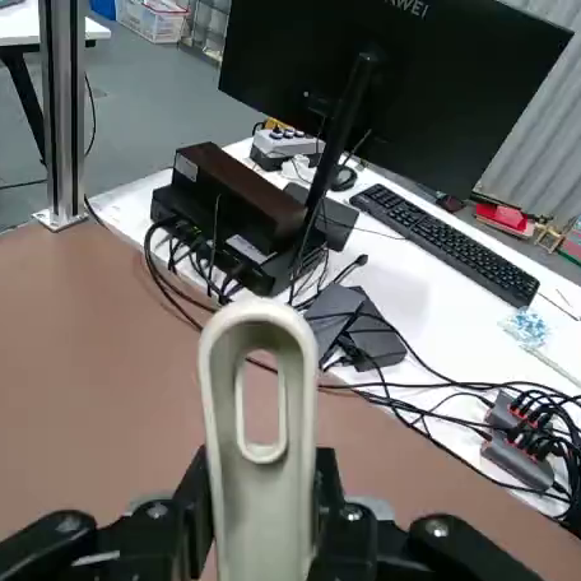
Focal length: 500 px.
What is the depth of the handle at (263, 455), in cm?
13.2
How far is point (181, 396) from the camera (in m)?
0.609
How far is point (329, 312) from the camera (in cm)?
74.4
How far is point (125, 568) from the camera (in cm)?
8.3
